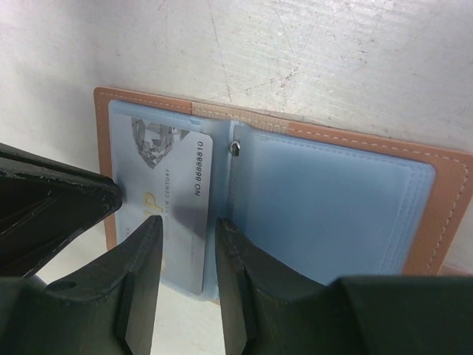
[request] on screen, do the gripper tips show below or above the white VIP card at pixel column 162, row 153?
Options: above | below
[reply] below
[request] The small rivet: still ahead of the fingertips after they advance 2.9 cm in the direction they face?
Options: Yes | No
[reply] No
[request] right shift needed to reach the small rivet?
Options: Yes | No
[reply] Yes
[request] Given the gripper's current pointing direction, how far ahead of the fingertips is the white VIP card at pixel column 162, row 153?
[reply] 2.6 cm.
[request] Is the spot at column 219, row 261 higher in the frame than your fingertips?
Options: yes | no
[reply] no
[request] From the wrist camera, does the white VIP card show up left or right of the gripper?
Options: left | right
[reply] left
